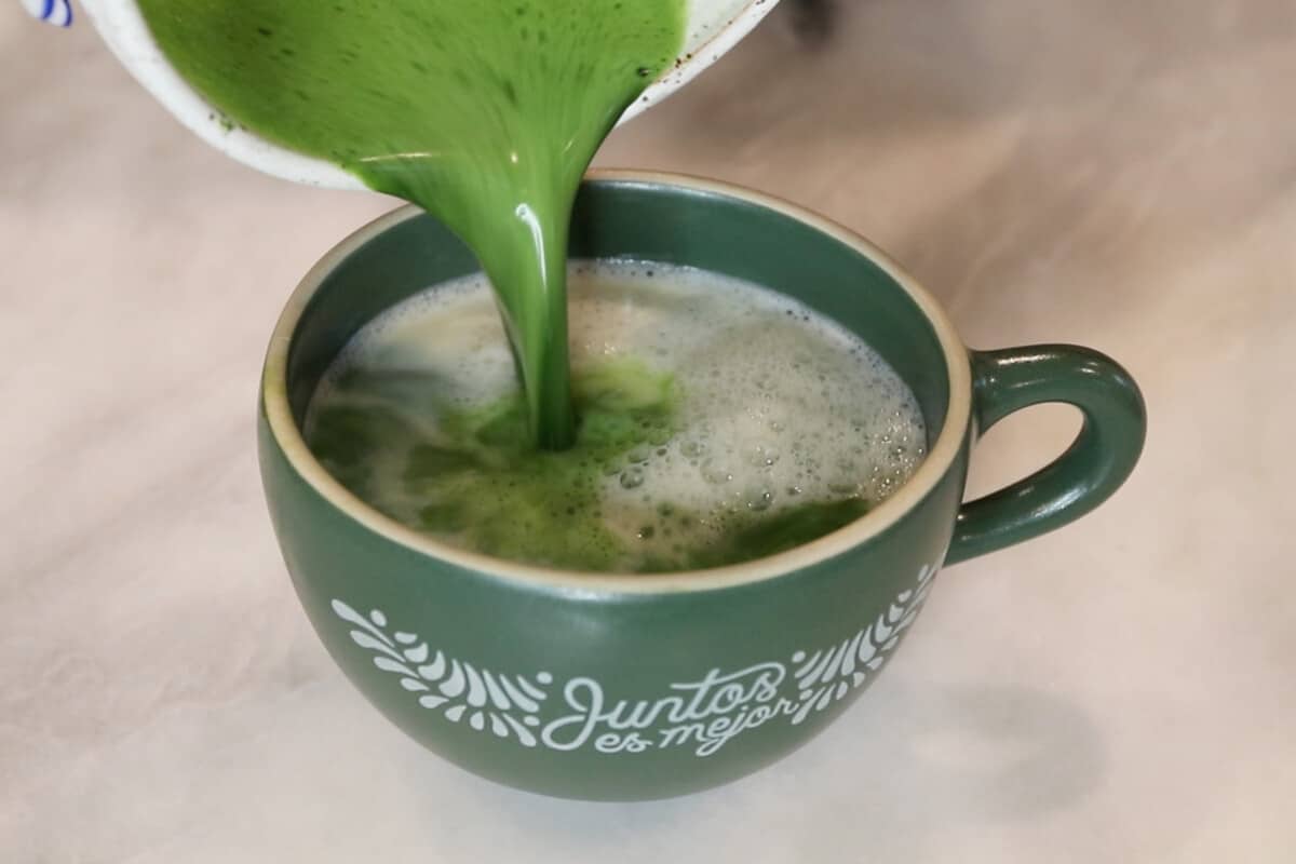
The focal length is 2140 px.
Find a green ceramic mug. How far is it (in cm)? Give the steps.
Position in the image: (661, 632)
Endpoints: (305, 599), (1141, 419)
Size in the image = √((1141 − 305)² + (599 − 419)²) = 855 px
Physical size ≈ 13.6 cm
Distance from the camera = focal length × physical size / size in the image = 2140 × 13.6 / 855 = 34.0 cm
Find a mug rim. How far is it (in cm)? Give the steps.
Position in the image: (597, 578)
Endpoints: (271, 428), (971, 417)
Size in the image = √((971 − 271)² + (428 − 417)²) = 700 px
Physical size ≈ 10.9 cm
Distance from the camera = focal length × physical size / size in the image = 2140 × 10.9 / 700 = 33.3 cm
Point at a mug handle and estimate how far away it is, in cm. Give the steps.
Position in the image: (1069, 469)
Endpoints: (966, 559), (1097, 352)
Size in the image = √((1097 − 966)² + (559 − 352)²) = 245 px
Physical size ≈ 4.3 cm
Distance from the camera = focal length × physical size / size in the image = 2140 × 4.3 / 245 = 37.6 cm
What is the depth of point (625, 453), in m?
0.39
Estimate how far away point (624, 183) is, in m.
0.41
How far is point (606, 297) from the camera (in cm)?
43.0
